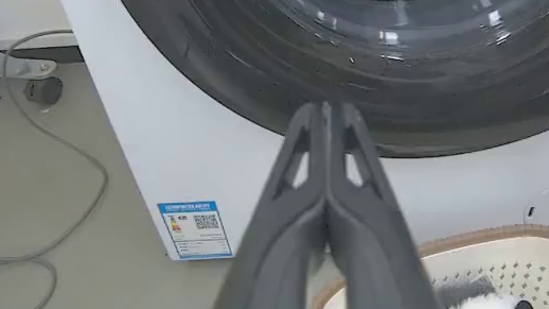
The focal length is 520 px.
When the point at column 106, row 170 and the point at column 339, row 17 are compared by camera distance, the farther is the point at column 106, row 170.
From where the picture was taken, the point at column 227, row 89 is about eighteen inches away.
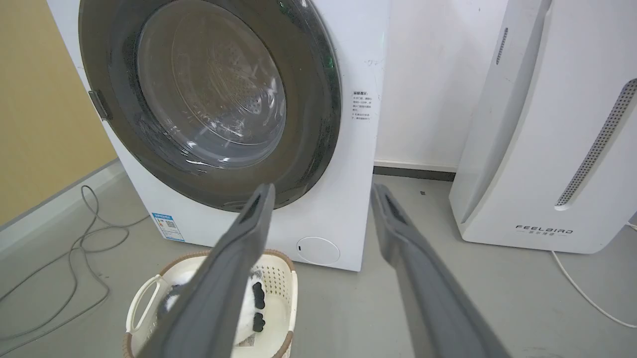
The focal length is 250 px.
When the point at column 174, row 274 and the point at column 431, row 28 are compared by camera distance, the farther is the point at column 431, row 28.
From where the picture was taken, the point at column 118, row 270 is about twenty-seven inches away.
